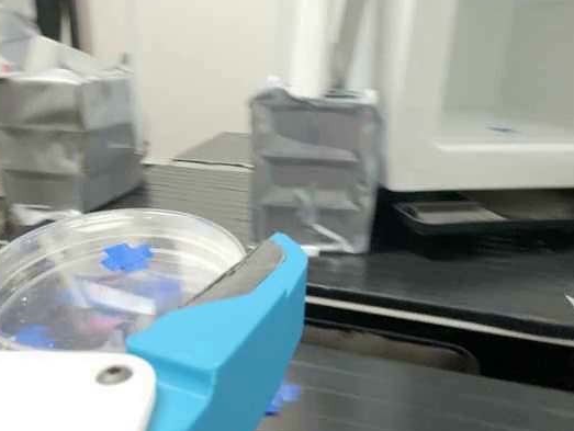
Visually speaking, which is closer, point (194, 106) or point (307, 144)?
point (307, 144)

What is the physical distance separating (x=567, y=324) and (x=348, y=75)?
0.232 metres

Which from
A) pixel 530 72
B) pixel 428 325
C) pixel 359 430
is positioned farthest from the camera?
pixel 530 72

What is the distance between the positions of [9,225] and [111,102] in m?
0.141

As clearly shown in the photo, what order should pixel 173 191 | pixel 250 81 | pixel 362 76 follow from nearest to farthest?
pixel 362 76
pixel 173 191
pixel 250 81

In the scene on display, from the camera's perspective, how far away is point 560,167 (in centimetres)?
41.3

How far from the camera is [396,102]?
0.351 metres

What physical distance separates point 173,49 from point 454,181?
100.1 centimetres

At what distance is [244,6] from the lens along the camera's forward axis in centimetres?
112.9

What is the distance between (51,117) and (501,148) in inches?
14.46

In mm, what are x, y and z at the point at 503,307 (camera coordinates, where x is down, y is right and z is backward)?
(55, 129, -297)

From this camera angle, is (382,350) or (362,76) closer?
(382,350)

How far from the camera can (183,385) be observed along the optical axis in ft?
0.236

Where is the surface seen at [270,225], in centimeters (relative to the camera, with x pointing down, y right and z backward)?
(0.7, -1.2, -35.0)

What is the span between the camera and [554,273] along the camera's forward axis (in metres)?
0.344

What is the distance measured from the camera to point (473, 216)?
372 mm

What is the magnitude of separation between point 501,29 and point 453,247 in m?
0.439

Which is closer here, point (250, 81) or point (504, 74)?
point (504, 74)

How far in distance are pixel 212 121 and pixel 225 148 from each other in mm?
550

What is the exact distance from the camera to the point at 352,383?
0.234 meters

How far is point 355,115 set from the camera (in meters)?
0.325

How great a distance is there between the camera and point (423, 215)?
364 mm

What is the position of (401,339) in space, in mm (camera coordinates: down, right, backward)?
(77, 71, -306)
